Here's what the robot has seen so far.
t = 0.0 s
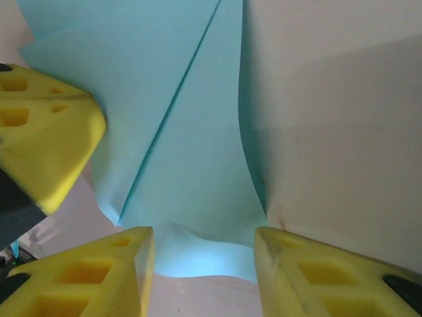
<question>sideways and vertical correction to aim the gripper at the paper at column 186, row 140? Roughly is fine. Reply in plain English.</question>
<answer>Roughly 1 centimetre left and 3 centimetres up.</answer>
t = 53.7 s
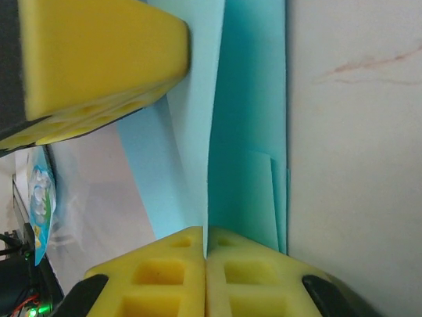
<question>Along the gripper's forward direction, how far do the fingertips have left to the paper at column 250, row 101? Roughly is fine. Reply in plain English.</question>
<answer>Approximately 1 centimetre.</answer>
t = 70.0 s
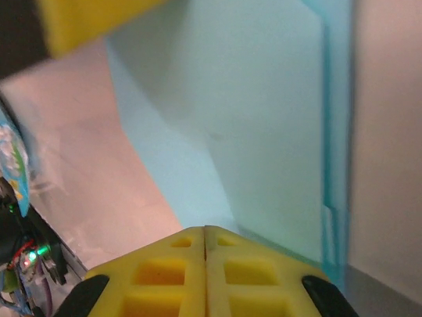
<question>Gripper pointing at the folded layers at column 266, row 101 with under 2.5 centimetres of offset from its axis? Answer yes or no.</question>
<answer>No.</answer>
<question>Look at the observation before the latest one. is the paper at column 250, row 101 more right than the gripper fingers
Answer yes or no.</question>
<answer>Yes.</answer>
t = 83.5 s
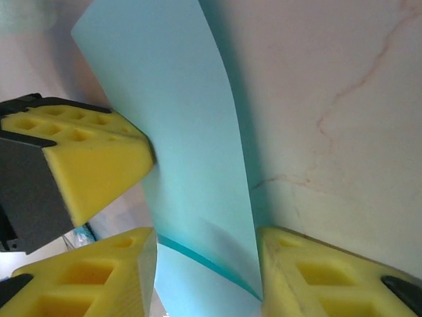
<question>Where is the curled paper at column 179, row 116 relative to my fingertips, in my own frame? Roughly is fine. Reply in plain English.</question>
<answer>Estimate: 1 centimetre left, 3 centimetres up and 3 centimetres forward.</answer>
